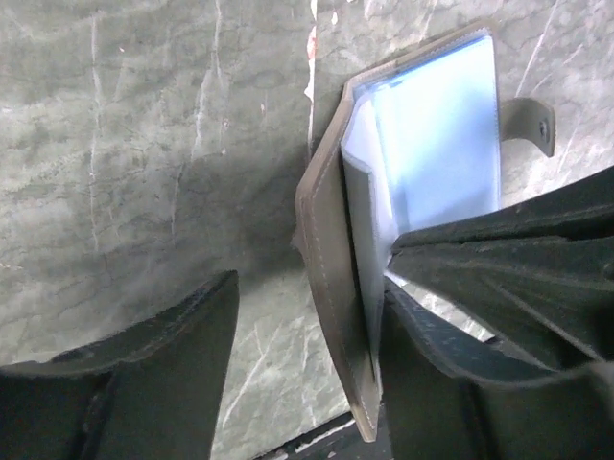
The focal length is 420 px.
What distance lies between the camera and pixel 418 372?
8.1 centimetres

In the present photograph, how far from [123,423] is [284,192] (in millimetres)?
102

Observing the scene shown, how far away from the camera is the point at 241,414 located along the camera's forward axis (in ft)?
0.61

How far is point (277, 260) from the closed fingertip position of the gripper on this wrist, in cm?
2.0

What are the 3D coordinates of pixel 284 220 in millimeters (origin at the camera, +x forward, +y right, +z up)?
(160, -8, 3)

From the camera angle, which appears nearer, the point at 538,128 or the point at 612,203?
the point at 612,203

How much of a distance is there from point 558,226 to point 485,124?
0.07 m

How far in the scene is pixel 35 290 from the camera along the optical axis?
122mm

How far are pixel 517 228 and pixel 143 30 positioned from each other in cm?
13.1

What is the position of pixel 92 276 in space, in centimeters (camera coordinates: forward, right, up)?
(12.9, -6.6, -1.4)

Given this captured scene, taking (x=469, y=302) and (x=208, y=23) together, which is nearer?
(x=208, y=23)

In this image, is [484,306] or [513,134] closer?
[484,306]

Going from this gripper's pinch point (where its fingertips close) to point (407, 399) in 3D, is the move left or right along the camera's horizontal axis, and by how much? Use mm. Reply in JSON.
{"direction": "right", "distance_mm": 23}

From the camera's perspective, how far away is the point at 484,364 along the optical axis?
70 millimetres

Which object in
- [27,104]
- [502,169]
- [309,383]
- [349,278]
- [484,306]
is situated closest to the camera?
[27,104]

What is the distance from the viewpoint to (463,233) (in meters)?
0.15

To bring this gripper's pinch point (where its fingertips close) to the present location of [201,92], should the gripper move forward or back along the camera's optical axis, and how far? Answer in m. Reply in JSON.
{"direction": "back", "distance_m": 0.023}

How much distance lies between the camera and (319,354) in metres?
0.20

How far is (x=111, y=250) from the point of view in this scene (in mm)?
129

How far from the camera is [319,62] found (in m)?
0.14

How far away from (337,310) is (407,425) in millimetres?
37

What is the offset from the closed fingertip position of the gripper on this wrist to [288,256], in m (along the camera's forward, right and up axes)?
(0.018, -0.007, 0.008)

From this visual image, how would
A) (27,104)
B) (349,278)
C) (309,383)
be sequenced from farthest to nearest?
(309,383) → (349,278) → (27,104)

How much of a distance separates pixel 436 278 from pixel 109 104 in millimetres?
120

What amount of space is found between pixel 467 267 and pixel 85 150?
0.403 ft

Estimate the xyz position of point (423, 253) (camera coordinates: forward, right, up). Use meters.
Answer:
(0.154, 0.044, -0.009)

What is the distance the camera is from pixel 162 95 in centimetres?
12.1
